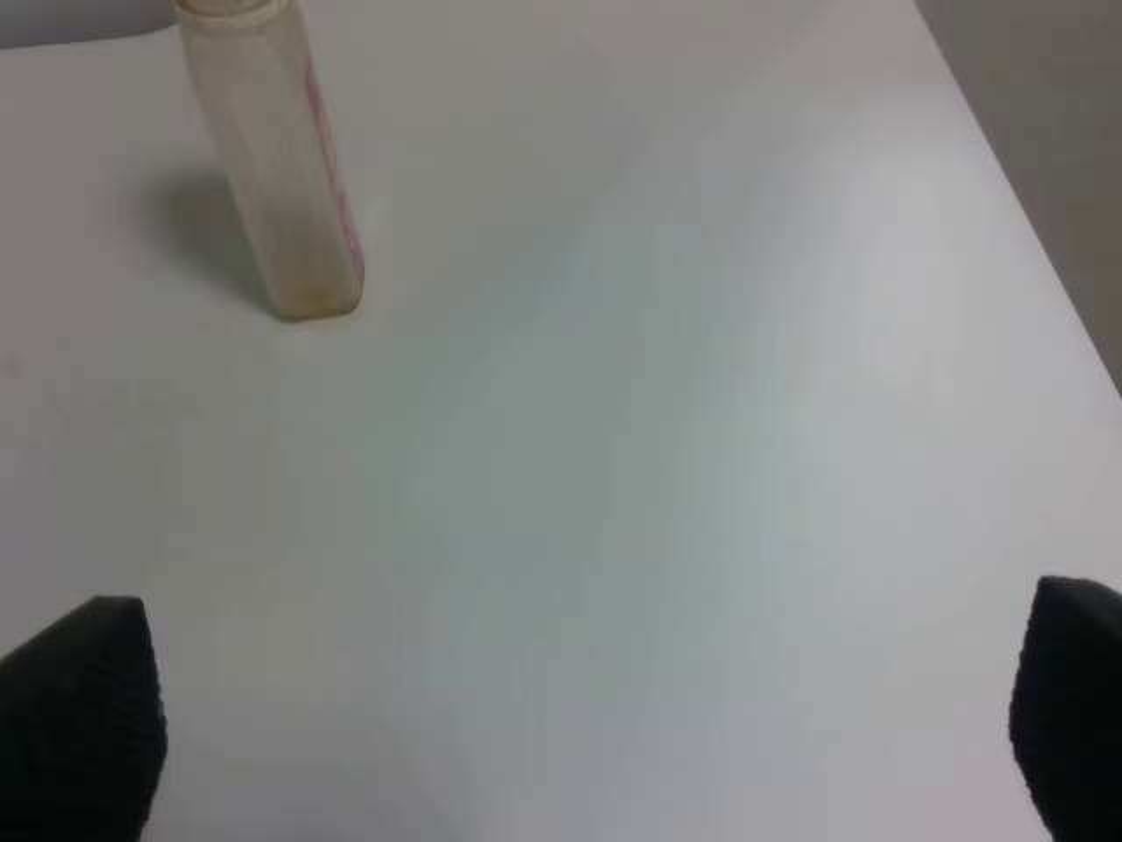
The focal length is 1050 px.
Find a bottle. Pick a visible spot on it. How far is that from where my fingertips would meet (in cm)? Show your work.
Where the fingertips would meet: pixel (598, 698), depth ≈ 12.0 cm
Bottle: pixel (281, 169), depth ≈ 39.6 cm
Forward = object depth - fingertip depth = 39.6 - 12.0 = 27.6 cm
Right of the fingertips ≈ -10.7 cm
Down from the fingertips ≈ -12.7 cm
Distance = √(forward² + right² + down²) = √(27.6² + (-10.7)² + (-12.7)²) = 32.2 cm
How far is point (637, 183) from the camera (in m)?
0.506
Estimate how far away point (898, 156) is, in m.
0.512
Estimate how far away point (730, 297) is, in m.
0.459
